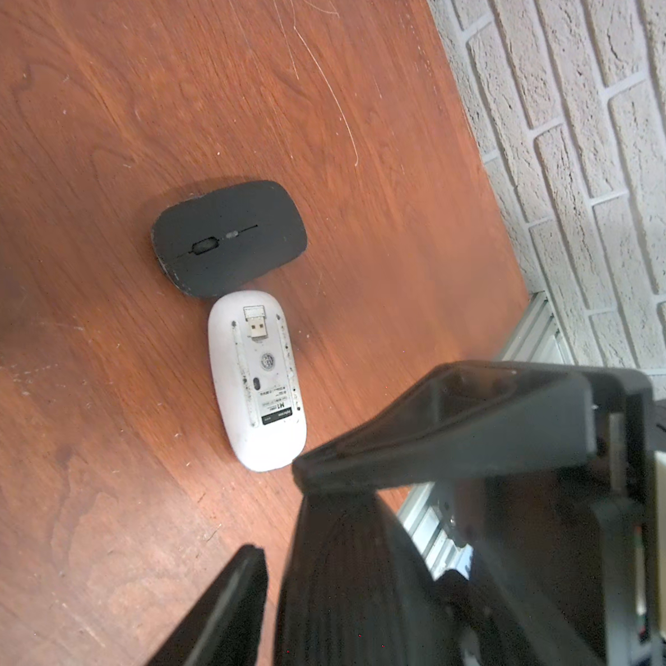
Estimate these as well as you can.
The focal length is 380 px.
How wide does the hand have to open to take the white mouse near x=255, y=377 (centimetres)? 5.3 centimetres
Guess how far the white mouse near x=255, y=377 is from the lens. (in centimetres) 24.6 centimetres
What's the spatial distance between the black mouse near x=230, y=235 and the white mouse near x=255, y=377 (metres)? 0.090 metres
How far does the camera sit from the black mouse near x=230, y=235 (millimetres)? 251 millimetres
